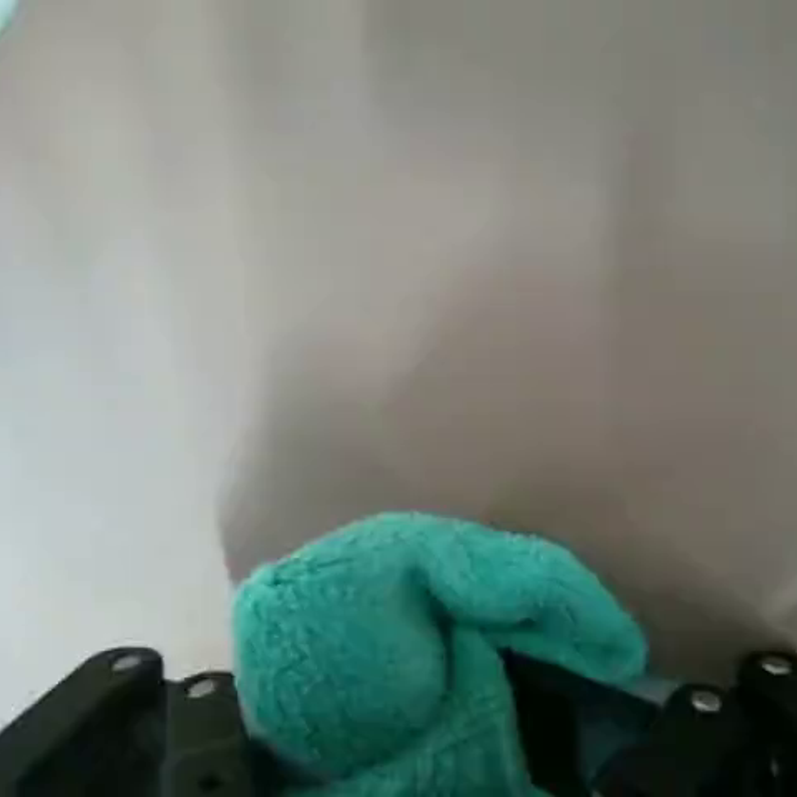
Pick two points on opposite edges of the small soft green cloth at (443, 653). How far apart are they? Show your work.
Physical span ≈ 6.8 cm
Edges: (236, 656), (645, 652)
Span in the image = √((645 − 236)² + (656 − 652)²) = 409 px
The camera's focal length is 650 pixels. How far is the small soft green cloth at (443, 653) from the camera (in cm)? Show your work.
Distance = focal length × physical span / span in the image = 650 × 6.8 / 409 = 10.8 cm
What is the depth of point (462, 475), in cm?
12.2
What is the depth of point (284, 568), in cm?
10.1
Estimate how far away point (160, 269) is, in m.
0.122
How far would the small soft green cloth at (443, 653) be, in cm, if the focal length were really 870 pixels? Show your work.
Distance = focal length × physical span / span in the image = 870 × 6.8 / 409 = 14.5 cm
